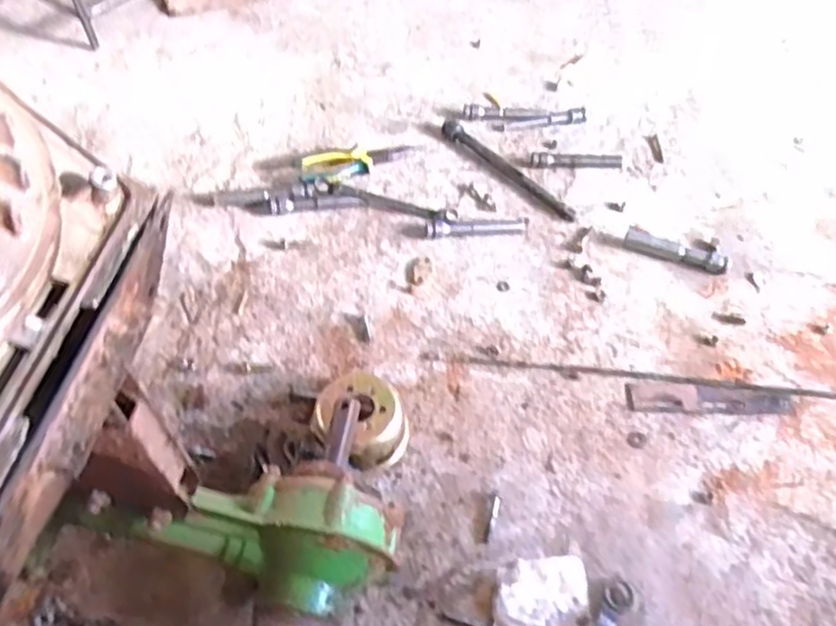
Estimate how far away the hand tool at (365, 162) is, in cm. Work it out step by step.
Edges: (300, 168), (415, 150)
Actual size across the view: about 16.2 cm
Size in pixels = sqrt((415 - 300)^2 + (168 - 150)^2) = 116 px
Focal length: about 650 px
Distance from the camera = focal length * actual size / size in pixels = 650 * 16.2 / 116 = 90.8 cm
